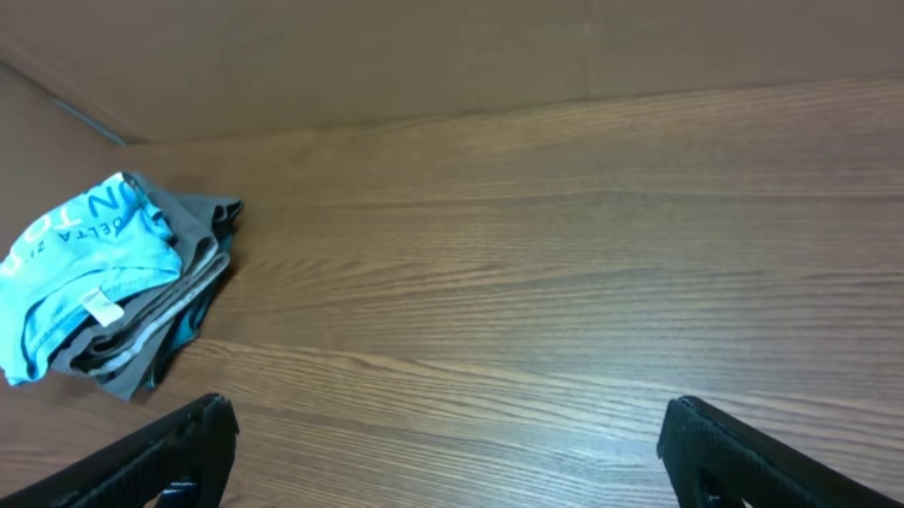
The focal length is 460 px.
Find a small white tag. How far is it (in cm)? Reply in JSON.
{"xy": [95, 302], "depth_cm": 55.1}
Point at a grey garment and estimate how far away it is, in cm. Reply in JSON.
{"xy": [192, 210], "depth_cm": 64.9}
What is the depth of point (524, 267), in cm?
51.8
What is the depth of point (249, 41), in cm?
62.1
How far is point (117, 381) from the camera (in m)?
0.546
